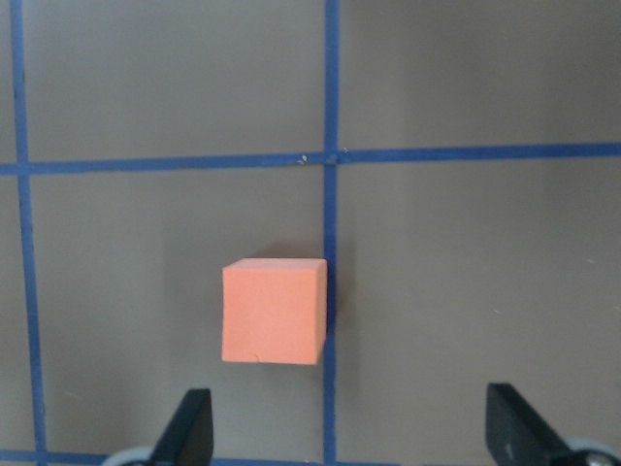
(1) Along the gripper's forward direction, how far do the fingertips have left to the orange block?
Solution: Something like 4.6 inches.
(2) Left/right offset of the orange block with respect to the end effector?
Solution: From here, 1.4 inches left.
